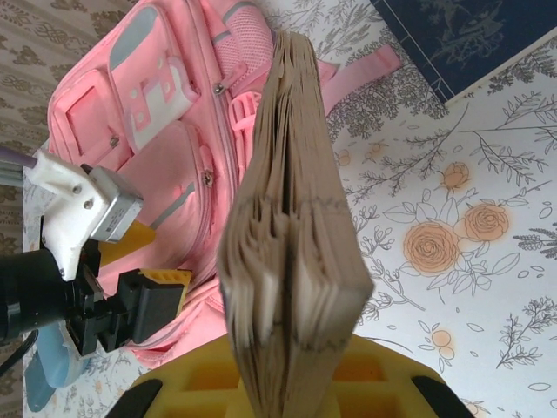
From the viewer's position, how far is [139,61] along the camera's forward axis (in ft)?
1.341

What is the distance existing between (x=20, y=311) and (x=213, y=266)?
5.58 inches

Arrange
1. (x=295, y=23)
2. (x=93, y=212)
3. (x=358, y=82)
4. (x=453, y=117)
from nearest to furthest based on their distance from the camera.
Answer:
1. (x=93, y=212)
2. (x=453, y=117)
3. (x=358, y=82)
4. (x=295, y=23)

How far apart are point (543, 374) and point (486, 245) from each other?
0.084 m

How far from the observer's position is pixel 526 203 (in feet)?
0.733

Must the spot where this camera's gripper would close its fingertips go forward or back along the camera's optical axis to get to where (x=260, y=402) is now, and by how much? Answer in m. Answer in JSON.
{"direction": "back", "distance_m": 0.039}

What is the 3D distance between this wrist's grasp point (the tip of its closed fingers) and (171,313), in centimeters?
21.5

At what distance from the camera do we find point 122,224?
0.250 metres

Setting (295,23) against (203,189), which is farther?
(295,23)

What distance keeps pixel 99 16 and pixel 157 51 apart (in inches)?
8.97

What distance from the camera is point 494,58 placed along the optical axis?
23.7 cm

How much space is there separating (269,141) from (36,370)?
0.694m

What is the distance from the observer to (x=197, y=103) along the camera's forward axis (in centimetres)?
35.0

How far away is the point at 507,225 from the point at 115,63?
466mm

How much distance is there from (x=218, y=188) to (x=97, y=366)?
1.219 feet

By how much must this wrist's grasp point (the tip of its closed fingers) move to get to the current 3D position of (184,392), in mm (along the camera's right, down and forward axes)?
(-18, -4, -34)

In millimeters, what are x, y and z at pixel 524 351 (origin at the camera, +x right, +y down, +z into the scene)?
(155, 91, 215)

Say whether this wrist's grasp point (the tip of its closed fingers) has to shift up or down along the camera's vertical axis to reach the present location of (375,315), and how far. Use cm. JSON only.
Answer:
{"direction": "down", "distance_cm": 5.0}

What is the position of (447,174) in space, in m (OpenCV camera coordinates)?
(0.125, -0.026, 0.254)

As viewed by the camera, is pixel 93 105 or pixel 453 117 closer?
pixel 453 117

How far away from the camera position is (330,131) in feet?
1.045

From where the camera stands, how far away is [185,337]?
0.311 m

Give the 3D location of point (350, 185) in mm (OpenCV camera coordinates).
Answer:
(61, -20, 298)

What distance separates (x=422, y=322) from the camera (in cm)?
25.1

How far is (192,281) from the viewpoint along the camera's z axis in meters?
0.317

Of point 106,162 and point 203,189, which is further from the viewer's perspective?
point 106,162

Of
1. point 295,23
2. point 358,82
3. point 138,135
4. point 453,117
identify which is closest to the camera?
point 453,117
